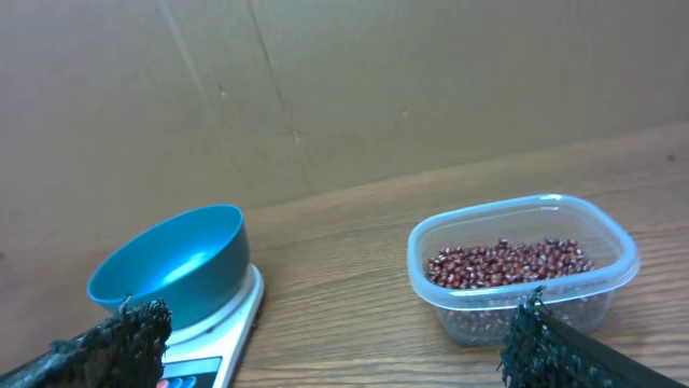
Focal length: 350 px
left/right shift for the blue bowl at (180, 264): left: 8 in
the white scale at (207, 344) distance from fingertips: 12 in
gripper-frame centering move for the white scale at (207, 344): left: 5 in, down: 8 in
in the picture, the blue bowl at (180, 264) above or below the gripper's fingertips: above
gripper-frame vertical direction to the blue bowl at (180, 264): down
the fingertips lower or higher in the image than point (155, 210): lower
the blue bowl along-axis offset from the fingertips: 12 in
